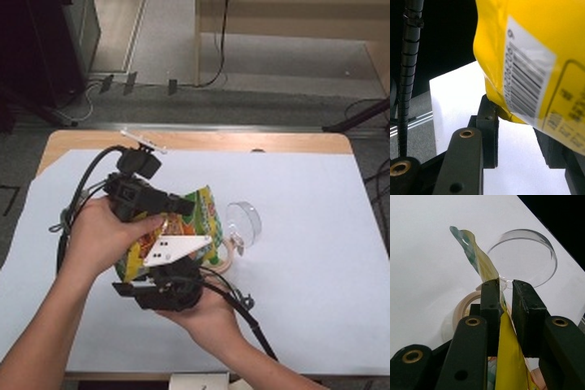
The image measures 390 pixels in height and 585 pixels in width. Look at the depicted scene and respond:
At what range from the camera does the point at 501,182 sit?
203mm

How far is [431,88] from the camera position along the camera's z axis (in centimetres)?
35.5

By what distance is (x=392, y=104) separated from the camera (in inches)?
9.71

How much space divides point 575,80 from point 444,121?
26.8cm

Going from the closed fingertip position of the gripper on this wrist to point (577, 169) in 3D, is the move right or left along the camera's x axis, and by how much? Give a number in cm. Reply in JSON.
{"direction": "right", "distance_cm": 2.0}

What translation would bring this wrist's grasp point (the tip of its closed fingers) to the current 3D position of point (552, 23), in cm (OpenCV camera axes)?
(-0.3, -2.4, -7.0)

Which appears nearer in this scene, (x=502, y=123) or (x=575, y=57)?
(x=575, y=57)

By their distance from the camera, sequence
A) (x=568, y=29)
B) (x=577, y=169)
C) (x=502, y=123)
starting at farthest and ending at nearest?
1. (x=502, y=123)
2. (x=577, y=169)
3. (x=568, y=29)

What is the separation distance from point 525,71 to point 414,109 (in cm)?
138.9

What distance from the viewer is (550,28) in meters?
0.042

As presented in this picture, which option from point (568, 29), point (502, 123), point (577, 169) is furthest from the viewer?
point (502, 123)

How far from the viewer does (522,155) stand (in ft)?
0.709

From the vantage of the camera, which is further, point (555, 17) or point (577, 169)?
point (577, 169)

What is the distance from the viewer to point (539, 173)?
7.72 inches

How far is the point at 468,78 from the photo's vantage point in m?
0.343

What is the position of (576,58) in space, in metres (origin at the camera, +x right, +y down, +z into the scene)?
(0.021, -0.009, 0.040)

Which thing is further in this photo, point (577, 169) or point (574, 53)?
point (577, 169)

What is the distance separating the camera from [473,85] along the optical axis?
0.325m

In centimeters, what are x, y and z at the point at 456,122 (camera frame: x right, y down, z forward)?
(-4.8, 3.9, 28.4)

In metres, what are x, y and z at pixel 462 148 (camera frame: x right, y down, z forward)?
(-0.009, 0.019, 0.068)

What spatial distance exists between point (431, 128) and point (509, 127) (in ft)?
3.299

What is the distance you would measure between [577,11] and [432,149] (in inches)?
43.96

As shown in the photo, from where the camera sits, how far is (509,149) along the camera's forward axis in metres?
0.226

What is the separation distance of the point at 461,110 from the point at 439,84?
9.6 centimetres

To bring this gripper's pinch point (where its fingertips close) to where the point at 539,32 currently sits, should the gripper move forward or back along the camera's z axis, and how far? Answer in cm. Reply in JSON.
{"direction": "back", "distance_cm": 6.7}

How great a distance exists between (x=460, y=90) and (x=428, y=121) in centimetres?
96.2

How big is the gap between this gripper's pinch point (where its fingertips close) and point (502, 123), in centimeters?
14.7
